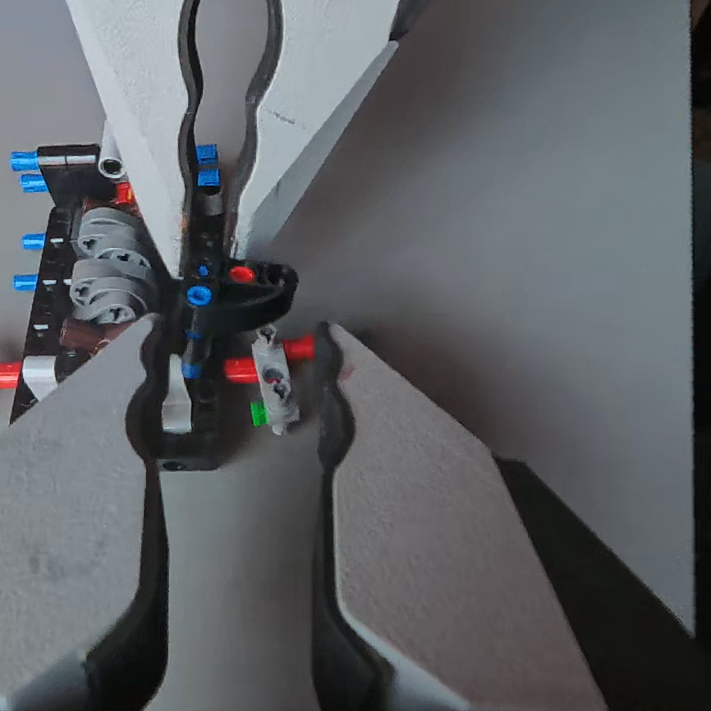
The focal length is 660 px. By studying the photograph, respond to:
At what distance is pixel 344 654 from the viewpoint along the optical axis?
0.230 feet

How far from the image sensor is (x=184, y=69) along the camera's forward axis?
12.7cm

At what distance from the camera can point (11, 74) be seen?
235mm

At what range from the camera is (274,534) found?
0.16 m

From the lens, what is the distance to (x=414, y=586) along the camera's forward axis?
0.08 meters

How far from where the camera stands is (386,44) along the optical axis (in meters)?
0.13
